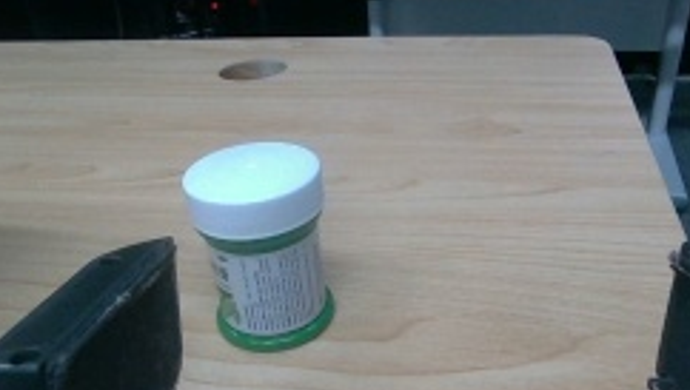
Input: How far off is point (446,24) from whoever took this picture in cm?
Output: Approx. 152 centimeters
Input: Check: point (685,118) nearer than 500 centimeters to camera? Write 1 for yes and 0 for no.
Output: 1
Input: Depth of point (594,18) from the viewer in cm?
Output: Approx. 145 centimeters
Input: In this image, which is closer: point (246,78) or point (58,382)?
Output: Point (58,382)
Input: i need the depth for point (135,343)
[cm]
Output: Approx. 8 centimeters
Input: Less than 10 centimeters from the camera: is that where point (332,246) is? Write 1 for yes and 0 for no.
Output: 0
Input: distance from point (446,24) to point (58,382) in cm?
Output: Approx. 154 centimeters
